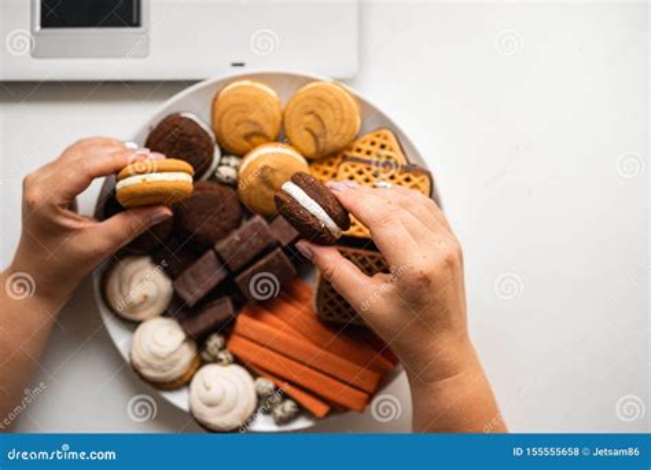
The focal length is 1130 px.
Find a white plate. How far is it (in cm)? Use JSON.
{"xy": [203, 109], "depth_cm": 89.5}
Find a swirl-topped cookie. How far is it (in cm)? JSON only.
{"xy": [322, 118], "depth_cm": 87.5}
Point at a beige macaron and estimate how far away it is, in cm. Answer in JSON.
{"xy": [154, 183], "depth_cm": 82.7}
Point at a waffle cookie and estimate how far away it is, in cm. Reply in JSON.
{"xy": [364, 150], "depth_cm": 88.6}
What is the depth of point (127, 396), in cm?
91.8
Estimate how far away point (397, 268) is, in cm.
80.8
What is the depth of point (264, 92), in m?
0.88
